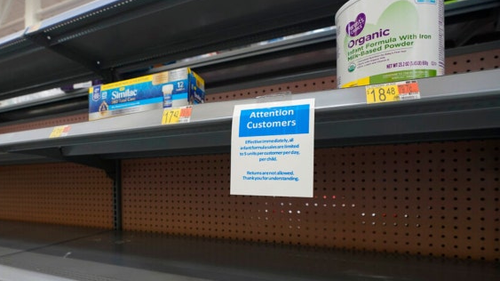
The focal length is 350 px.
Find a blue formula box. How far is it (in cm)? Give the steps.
Pixel: (146, 93)
Edge pixels: (90, 103), (203, 84)
Apparent size = √((203 - 90)² + (103 - 84)²) = 115 px
True size ≈ 25.4 cm
Depth = focal length · true size / apparent size = 350 · 25.4 / 115 = 77.3 cm
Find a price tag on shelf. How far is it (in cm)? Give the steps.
Pixel: (392, 92)
Edge pixels: (366, 94), (418, 90)
Apparent size = √((418 - 366)² + (94 - 90)²) = 52 px
True size ≈ 7.2 cm
Depth = focal length · true size / apparent size = 350 · 7.2 / 52 = 48.5 cm
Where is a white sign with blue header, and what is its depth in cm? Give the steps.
Pixel: (273, 148)
Edge pixels: (263, 195), (283, 101)
Apparent size = √((283 - 263)² + (195 - 101)²) = 96 px
True size ≈ 14.8 cm
Depth = focal length · true size / apparent size = 350 · 14.8 / 96 = 54.0 cm
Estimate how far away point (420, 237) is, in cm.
76.8
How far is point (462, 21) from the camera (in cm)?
76.3
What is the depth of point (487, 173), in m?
0.719
